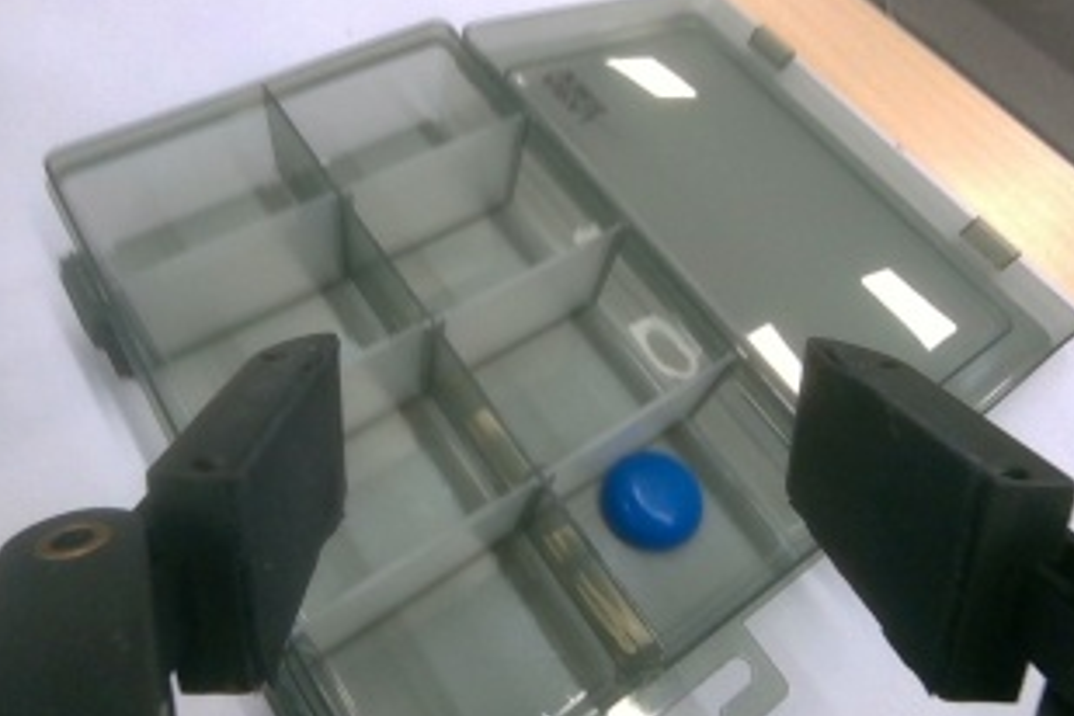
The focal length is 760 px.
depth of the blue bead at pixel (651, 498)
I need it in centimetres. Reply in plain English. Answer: Around 20.7 cm.
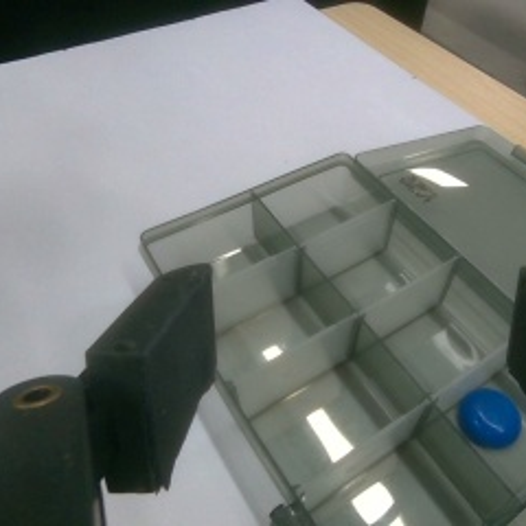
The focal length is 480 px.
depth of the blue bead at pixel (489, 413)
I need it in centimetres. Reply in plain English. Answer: Around 21.8 cm.
